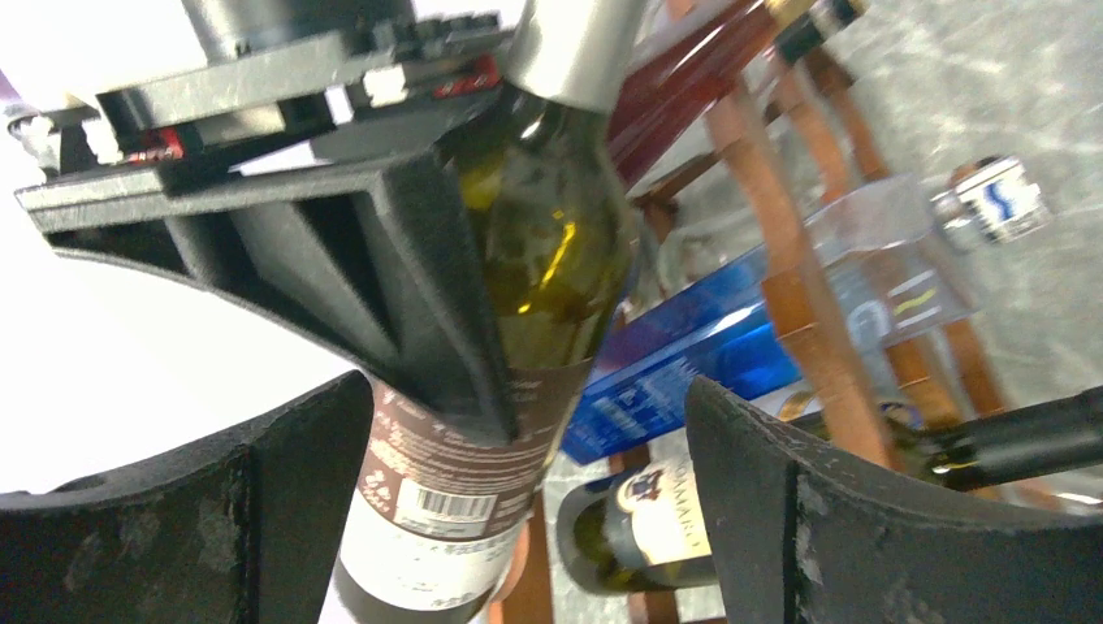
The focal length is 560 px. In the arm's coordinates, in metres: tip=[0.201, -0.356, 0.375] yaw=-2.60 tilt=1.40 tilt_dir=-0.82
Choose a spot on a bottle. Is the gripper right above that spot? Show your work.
Bottle: at (546, 287)
Going straight down, the gripper lands at: (527, 381)
Gap right in the picture ≈ 0.021 m
Gap up in the picture ≈ 0.017 m
Picture right, in the arm's axes = (cos(yaw), sin(yaw)) = (cos(-2.60), sin(-2.60)) = (-0.857, -0.516)
Picture up, in the arm's axes = (-sin(yaw), cos(yaw)) = (0.516, -0.857)
Move = gap right * picture right + gap up * picture up = 0.021 * (-0.857, -0.516) + 0.017 * (0.516, -0.857) = (-0.009, -0.025) m
New position = tip + move = (0.201, -0.356) + (-0.009, -0.025) = (0.192, -0.381) m
Distance to move = sqrt((-0.009)^2 + (-0.025)^2) = 0.027 m
Lined up (within 0.02 m)? 0.027 >= 0.02, so no
